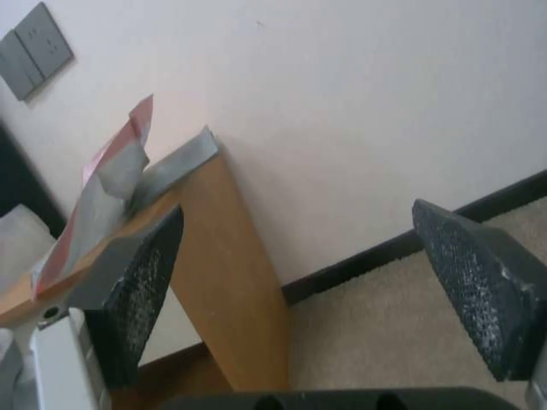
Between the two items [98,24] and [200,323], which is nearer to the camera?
[200,323]

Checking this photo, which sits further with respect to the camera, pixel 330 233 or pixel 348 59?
pixel 330 233

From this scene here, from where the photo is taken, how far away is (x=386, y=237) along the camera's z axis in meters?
0.718

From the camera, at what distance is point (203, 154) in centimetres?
45.3

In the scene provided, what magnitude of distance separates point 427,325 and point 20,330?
0.737 metres

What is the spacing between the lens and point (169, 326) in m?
0.418

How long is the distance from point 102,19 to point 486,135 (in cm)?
86.2

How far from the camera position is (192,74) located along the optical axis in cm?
60.6

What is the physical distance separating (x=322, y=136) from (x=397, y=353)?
38.7 centimetres

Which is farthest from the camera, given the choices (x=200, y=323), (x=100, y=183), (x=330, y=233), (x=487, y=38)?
(x=330, y=233)

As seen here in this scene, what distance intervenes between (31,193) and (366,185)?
2.804 feet

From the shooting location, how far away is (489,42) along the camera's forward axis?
0.552 meters

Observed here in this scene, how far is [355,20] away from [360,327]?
0.510m

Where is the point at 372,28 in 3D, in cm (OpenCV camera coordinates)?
(20.0, -26.8, 55.6)

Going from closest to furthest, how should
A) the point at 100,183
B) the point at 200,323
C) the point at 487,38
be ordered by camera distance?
1. the point at 100,183
2. the point at 200,323
3. the point at 487,38

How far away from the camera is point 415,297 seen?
634 mm

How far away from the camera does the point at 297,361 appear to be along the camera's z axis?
67.8cm

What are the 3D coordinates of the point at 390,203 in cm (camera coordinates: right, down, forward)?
(29.0, -0.2, 68.6)

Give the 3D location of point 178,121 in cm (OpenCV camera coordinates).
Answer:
(-22.4, -14.7, 64.5)

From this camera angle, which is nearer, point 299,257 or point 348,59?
point 348,59

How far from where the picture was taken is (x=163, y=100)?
630mm

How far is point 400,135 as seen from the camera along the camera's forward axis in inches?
24.61

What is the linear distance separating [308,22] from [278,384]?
0.579 meters
